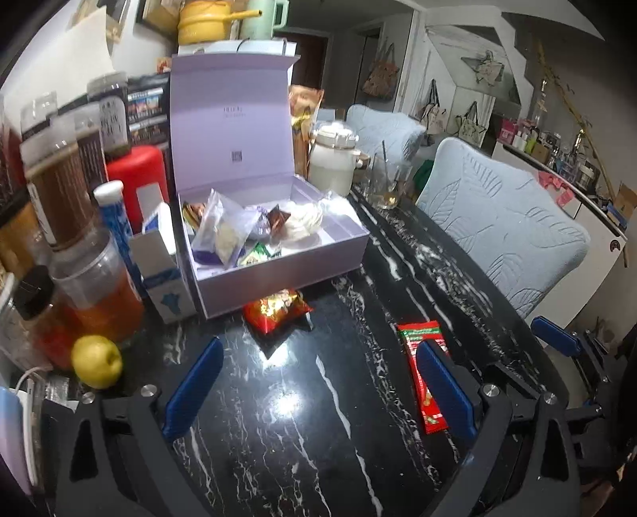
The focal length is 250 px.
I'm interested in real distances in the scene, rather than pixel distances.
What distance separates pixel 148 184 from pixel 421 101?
2.229 meters

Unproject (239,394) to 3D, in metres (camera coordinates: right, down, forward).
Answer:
(-0.072, 0.115, 0.195)

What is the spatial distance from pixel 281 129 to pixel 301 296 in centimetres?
31.3

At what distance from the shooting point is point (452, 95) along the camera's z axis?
163.2 cm

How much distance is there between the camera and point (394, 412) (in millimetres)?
198

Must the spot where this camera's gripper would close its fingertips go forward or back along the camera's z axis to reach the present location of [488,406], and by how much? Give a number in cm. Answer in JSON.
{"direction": "back", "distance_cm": 7.4}

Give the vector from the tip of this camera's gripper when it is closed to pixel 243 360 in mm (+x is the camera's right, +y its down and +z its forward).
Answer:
(-73, 56, 92)

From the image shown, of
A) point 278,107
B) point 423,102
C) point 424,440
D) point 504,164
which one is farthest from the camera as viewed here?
point 423,102

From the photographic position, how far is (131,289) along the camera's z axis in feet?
0.647

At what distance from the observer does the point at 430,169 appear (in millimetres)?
1903

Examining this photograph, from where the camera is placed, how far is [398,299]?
0.315 meters

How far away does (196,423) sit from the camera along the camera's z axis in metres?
0.164

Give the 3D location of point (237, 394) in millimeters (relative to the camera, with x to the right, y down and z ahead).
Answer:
(-73, 115, 195)

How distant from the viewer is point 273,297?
0.248 meters

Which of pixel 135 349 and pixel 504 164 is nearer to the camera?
pixel 135 349

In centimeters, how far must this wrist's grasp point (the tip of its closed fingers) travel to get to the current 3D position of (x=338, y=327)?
14.5

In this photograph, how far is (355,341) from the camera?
258 mm

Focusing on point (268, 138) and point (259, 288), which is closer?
point (259, 288)

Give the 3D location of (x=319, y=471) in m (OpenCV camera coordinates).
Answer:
(0.001, 0.168, 0.151)

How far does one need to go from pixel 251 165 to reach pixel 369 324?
1.074 ft

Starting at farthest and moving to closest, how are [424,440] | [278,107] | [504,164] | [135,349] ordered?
[504,164] > [278,107] > [135,349] > [424,440]

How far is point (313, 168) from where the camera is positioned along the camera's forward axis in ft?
1.493

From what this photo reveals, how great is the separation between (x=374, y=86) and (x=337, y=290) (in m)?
2.371

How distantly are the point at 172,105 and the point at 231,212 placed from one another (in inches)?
9.09

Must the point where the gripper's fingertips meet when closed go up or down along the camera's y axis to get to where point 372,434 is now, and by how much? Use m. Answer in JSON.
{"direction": "down", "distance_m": 0.115}

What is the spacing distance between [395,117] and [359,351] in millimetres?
833

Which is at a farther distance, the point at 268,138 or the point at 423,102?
the point at 423,102
